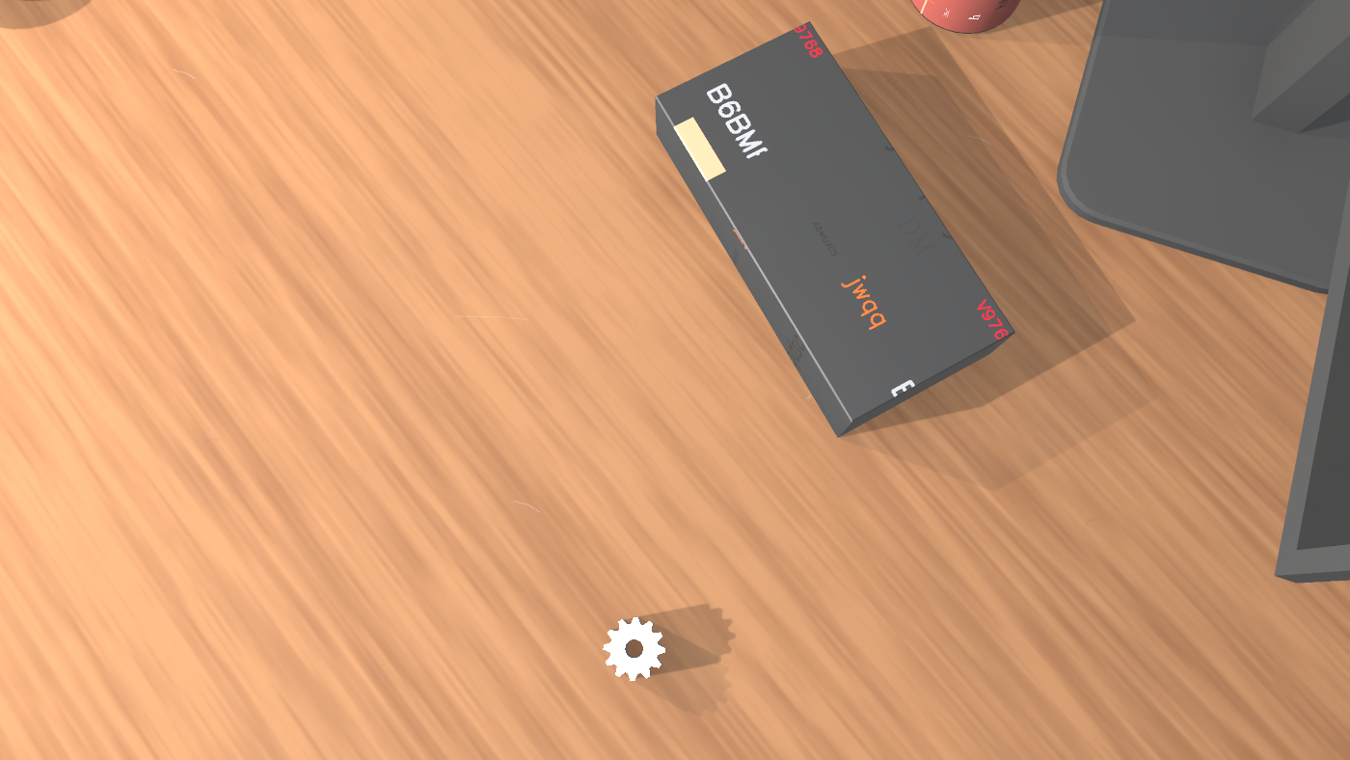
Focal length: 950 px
the surface at (762, 274) to the box at (827, 228) straight line (mm) ... 40
depth of the box at (827, 228) (mm) ... 466
depth to the gear at (623, 655) (mm) ... 437
lens-to-surface at (1322, 244) distance (mm) ... 496
camera-to-surface at (180, 318) distance (mm) ... 496
the gear at (623, 655) ↔ the surface at (908, 225) distance (mm) ... 248
estimated depth of the surface at (1322, 197) (mm) ... 503
